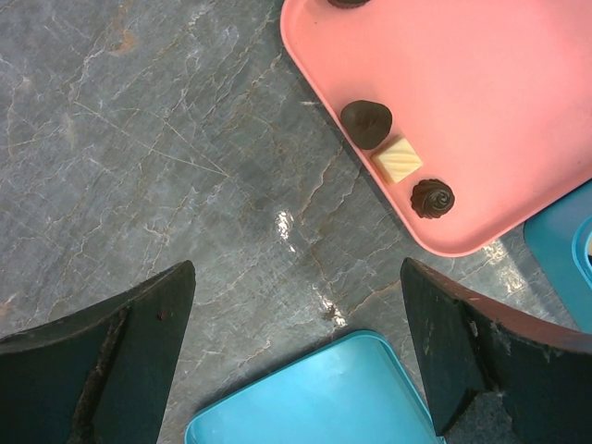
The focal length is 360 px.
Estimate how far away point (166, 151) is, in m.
0.270
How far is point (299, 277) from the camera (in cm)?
28.0
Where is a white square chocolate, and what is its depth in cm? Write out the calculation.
Position in the image: (398, 161)
Edge pixels: (382, 171), (414, 150)
Apparent span = sqrt((414 - 382)**2 + (171 - 150)**2) = 38 px
Actual span ~ 2.5 cm
Depth = focal length * actual span / apparent span = 360 * 2.5 / 38 = 23.7 cm
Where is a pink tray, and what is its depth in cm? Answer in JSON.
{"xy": [484, 82], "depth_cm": 25.0}
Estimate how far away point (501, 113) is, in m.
0.252
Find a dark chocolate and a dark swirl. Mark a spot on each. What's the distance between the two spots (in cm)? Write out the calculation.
Dark chocolate: at (366, 120), depth ~ 23.8 cm
Dark swirl: at (432, 198), depth ~ 24.8 cm
Gap in the image plane ~ 6.9 cm
Depth gap = 24.8 - 23.8 = 1.0 cm
Total distance = sqrt(gap in the image plane**2 + depth gap**2) = sqrt(6.9**2 + 1.0**2) = 7.0 cm
